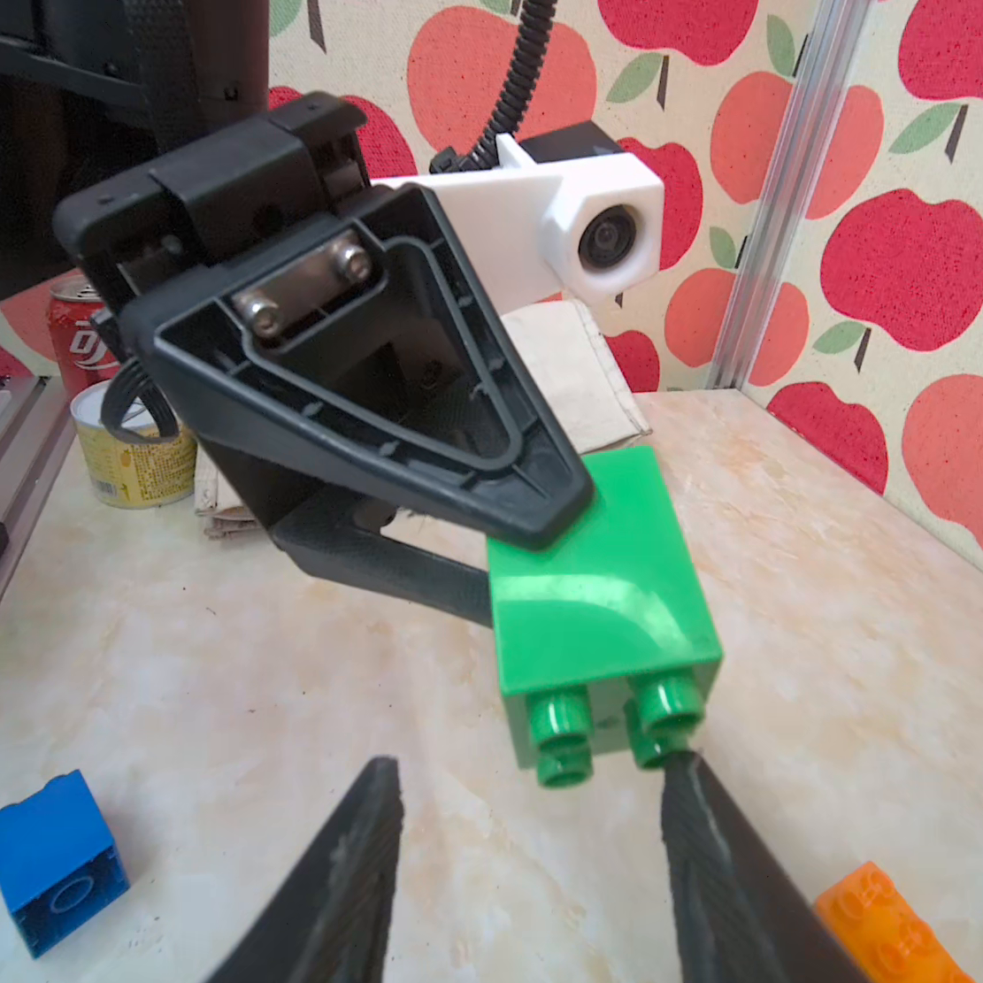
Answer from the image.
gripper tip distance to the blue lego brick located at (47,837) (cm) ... 23.3
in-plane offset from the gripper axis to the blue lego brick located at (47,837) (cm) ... left: 17.9, down: 13.0
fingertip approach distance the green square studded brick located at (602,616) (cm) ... 0.8
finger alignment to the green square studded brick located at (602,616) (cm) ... right: 1.1, up: 2.7
